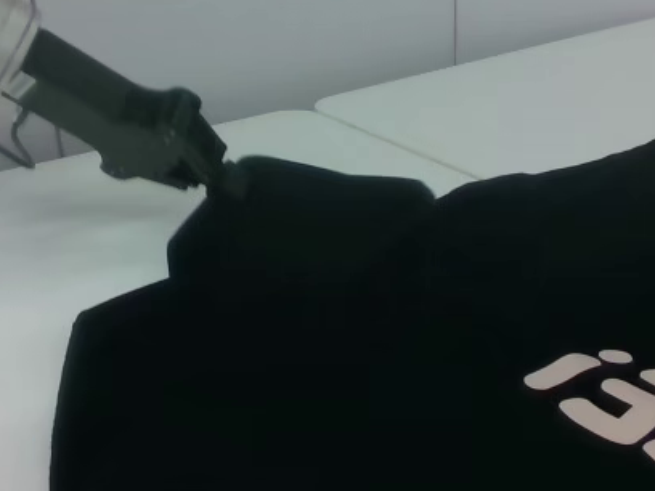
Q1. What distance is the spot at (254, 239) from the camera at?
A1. 54.9 centimeters

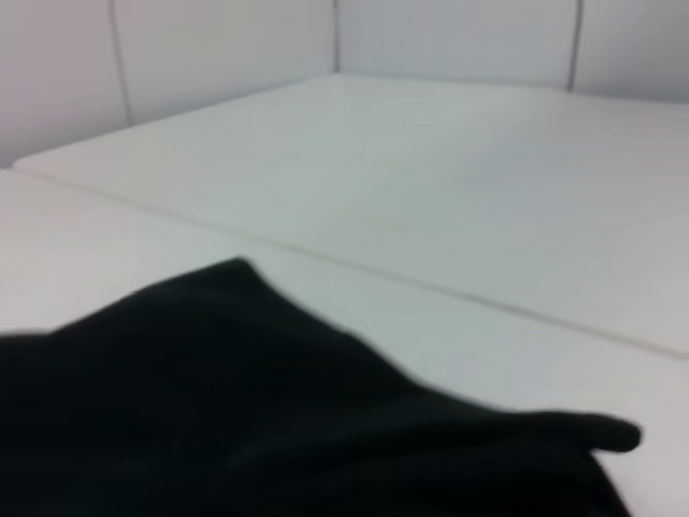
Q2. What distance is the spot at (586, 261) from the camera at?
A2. 43.3 centimeters

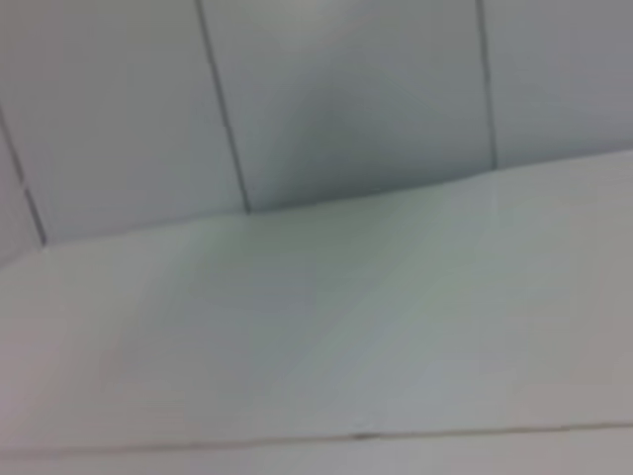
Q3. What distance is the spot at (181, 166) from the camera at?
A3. 95.9 centimeters

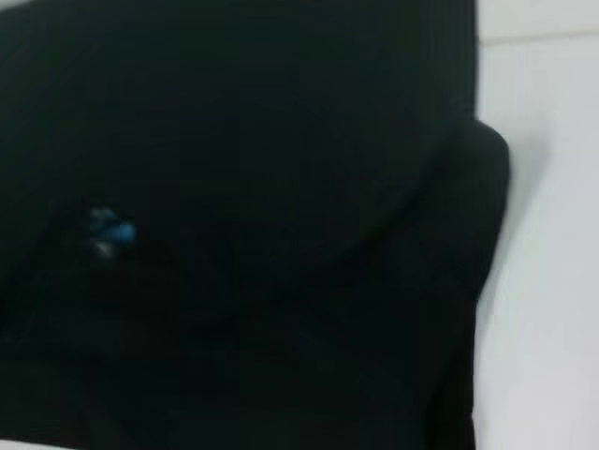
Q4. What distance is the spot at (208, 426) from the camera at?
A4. 31.9 centimeters

